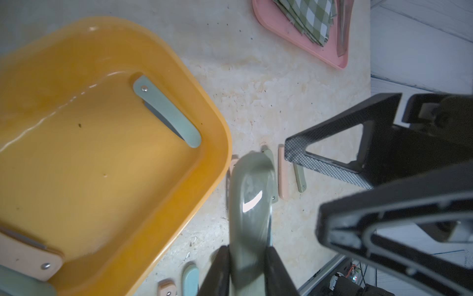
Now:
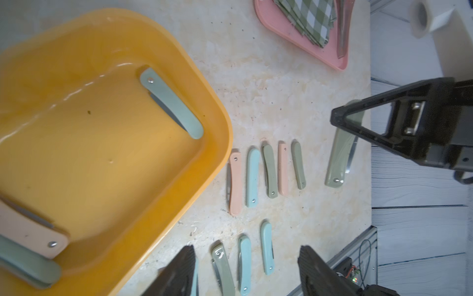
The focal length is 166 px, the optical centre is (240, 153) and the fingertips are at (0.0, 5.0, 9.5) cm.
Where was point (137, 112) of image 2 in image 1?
[131, 122]
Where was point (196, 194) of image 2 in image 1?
[195, 209]
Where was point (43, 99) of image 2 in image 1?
[30, 115]
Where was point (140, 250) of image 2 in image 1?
[140, 267]
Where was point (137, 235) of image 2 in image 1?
[135, 251]
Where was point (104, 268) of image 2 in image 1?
[102, 288]
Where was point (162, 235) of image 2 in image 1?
[163, 250]
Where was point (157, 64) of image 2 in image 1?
[150, 71]
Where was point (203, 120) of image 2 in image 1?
[200, 128]
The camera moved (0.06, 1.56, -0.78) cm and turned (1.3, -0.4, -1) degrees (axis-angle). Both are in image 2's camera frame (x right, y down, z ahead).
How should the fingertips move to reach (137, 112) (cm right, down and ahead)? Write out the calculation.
Match in image 1: (131, 122)
Lens distortion: small, but non-square pixels can throw off triangulation
Depth ≈ 20.1 cm
Right of the camera ≈ -12.5 cm
Down from the camera ≈ -4.7 cm
From the fingertips = (right, down, depth) − fingertips = (-12.5, -4.7, 20.1) − (0.0, 5.0, 9.5) = (-12.5, -9.7, 10.6) cm
Between the fingers? no
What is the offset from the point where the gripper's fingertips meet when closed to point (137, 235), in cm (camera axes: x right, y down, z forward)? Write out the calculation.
Match in image 1: (135, 251)
Lens distortion: small
Corrected for the turn = (135, 251) rotated by (-1.3, 0.4, 1) degrees = (133, 254)
Parallax in y = 254 − 235 = 19 px
Pixels from centre = 254 − 153 = 101 px
Depth = (focal length × move down − pixels from centre × move ahead) ÷ parallax = (166 × 1.56 − 101 × (-0.78)) ÷ 19 = (258.96 − (-78.78)) ÷ 19 = 337.74 ÷ 19 = 17.8 cm
Right of the camera ≈ -11.1 cm
Down from the camera ≈ 8.2 cm
From the fingertips = (right, down, depth) − fingertips = (-11.1, 8.2, 17.8) − (0.0, 5.0, 9.5) = (-11.1, 3.2, 8.3) cm
Between the fingers? no
